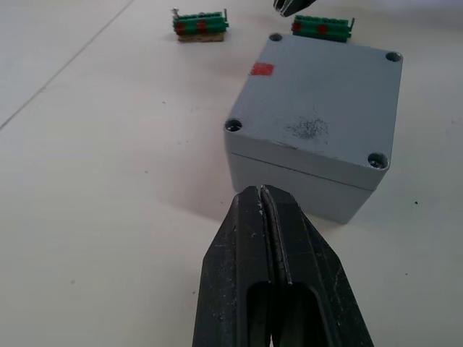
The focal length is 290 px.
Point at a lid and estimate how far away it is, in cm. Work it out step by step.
Position in the image: (322, 109)
Endpoints: (244, 86), (394, 124)
Size in the image = sqrt((394 - 244)^2 + (124 - 86)^2) = 155 px
True size ≈ 6.9 cm
Depth = focal length * true size / size in the image = 290 * 6.9 / 155 = 12.9 cm
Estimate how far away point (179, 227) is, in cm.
16.2
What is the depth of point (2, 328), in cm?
14.0
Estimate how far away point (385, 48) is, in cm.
23.6
